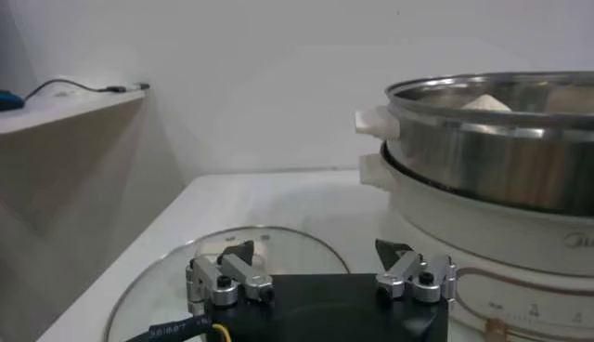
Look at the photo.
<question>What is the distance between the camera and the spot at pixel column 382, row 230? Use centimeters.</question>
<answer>Around 48.3 cm.</answer>
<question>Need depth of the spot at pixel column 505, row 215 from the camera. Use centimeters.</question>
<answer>Around 24.0 cm.</answer>
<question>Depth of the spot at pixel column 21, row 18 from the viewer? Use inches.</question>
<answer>Around 25.8 in.</answer>
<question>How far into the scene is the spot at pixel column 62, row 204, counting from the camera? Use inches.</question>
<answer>Around 33.2 in.</answer>
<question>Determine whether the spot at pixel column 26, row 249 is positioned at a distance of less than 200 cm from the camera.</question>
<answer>Yes.</answer>
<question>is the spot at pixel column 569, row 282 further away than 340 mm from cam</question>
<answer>No.</answer>
